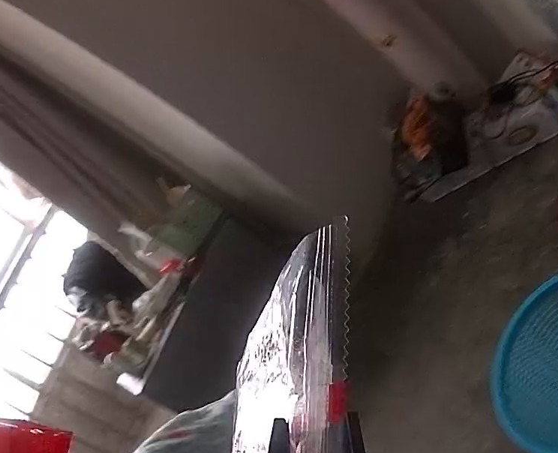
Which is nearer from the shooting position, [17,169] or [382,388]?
[382,388]

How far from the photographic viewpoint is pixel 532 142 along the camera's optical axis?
102.8 cm

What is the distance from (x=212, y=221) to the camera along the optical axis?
137.4cm

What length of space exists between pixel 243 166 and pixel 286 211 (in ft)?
0.65

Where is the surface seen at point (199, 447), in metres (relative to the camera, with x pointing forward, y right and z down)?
(0.619, -0.122, 0.320)

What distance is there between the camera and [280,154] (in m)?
1.33

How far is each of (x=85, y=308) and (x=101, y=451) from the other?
1124 millimetres

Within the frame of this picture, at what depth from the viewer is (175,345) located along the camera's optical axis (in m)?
1.19

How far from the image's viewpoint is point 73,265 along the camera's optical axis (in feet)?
5.76

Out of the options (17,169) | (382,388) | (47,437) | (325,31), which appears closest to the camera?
(47,437)

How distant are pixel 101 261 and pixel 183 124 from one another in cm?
71.7

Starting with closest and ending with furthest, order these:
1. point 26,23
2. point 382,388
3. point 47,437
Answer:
point 47,437 → point 382,388 → point 26,23

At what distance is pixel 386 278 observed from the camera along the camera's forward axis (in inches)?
49.15

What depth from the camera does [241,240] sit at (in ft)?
4.45

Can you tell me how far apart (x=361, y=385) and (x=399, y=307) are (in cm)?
21.7

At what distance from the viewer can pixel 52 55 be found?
122.0cm

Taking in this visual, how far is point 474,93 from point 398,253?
51.3 cm

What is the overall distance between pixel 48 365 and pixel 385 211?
1.90 m

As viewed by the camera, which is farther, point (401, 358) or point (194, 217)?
point (194, 217)

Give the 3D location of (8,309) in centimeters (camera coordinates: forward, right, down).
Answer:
(213.9, -144.9, 37.0)

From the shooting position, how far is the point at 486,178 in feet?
3.72

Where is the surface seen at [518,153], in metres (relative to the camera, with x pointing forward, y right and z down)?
(1.063, 0.600, -0.211)

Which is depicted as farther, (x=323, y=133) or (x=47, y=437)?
(x=323, y=133)
